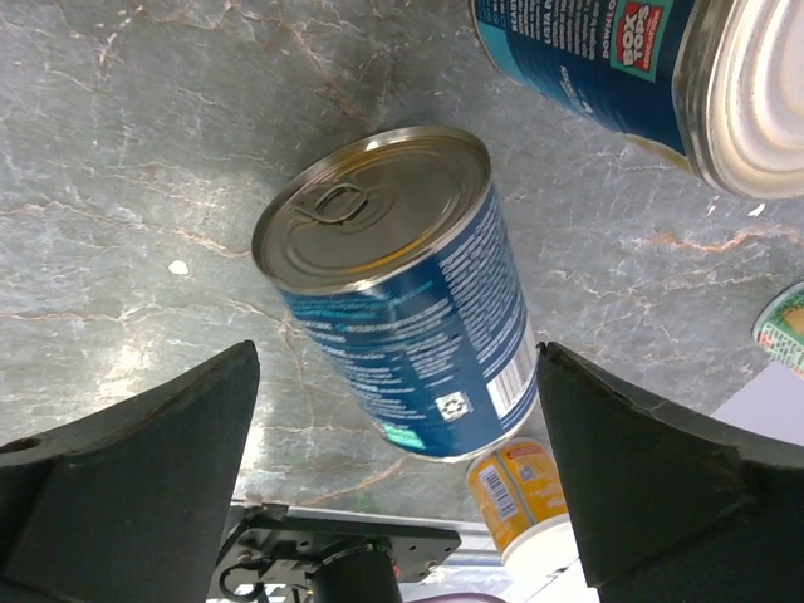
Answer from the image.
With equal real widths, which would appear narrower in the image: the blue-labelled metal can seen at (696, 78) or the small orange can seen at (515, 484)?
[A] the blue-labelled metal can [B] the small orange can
B
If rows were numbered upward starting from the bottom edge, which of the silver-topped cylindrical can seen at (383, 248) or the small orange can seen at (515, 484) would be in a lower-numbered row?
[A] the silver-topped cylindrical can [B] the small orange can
B
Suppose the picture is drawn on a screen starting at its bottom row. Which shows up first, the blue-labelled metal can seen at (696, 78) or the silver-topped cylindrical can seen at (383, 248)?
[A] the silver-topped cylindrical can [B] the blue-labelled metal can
A
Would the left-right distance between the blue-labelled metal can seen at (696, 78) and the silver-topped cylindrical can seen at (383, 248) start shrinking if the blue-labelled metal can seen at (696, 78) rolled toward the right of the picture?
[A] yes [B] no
B
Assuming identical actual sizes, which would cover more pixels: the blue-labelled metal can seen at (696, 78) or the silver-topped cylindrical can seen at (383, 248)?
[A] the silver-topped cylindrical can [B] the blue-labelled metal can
B
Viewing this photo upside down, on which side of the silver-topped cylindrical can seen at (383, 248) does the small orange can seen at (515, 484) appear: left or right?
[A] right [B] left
B
